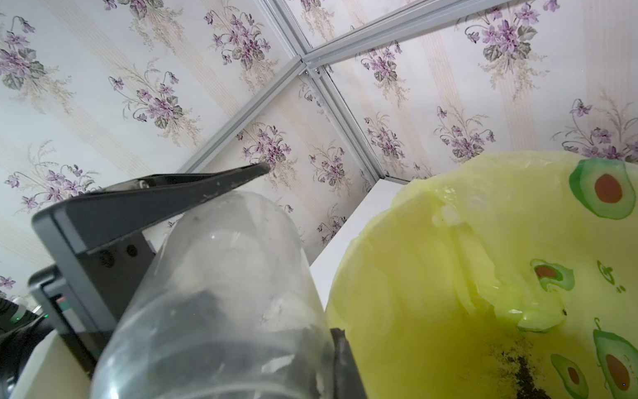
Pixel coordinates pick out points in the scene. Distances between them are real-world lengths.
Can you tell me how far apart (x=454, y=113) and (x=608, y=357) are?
1.271ft

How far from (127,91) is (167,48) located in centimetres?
11.0

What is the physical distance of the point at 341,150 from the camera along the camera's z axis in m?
0.812

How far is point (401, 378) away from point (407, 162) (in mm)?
544

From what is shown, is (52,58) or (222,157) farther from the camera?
(222,157)

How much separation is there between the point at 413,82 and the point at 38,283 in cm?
56.8

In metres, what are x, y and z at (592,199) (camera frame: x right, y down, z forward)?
(0.201, 0.000, 0.199)

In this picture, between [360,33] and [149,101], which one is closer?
[360,33]

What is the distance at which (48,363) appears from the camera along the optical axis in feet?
0.336

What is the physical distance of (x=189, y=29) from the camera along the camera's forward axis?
56.6cm

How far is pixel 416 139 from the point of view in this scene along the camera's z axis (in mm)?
640

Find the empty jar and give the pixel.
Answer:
(217, 315)

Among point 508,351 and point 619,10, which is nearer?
point 619,10

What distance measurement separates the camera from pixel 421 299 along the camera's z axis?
0.300m

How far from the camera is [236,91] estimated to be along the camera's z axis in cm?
63.7

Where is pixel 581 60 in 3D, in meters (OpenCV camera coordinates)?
(0.319, -0.158, 0.328)

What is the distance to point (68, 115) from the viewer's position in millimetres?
508

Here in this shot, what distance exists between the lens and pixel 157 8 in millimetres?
533

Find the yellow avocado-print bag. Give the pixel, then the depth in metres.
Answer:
[483,250], 0.274 metres
